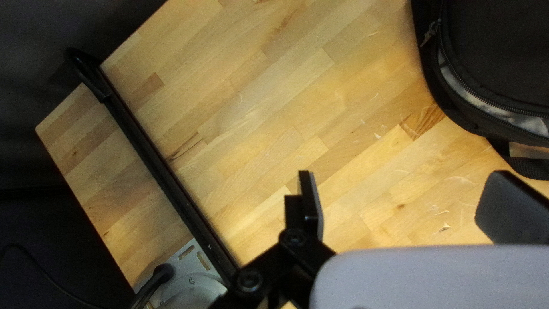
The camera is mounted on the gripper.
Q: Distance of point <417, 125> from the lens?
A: 36.9 cm
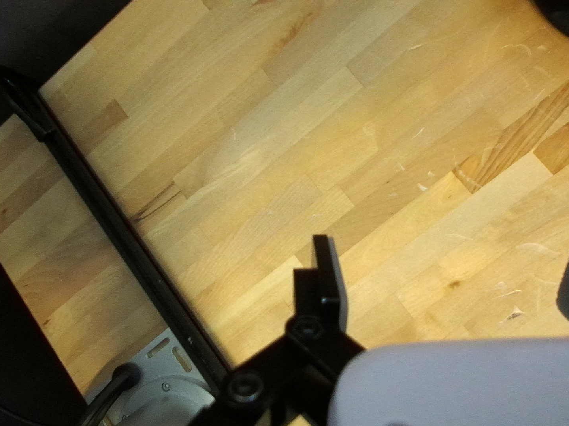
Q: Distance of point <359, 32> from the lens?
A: 40.1 cm
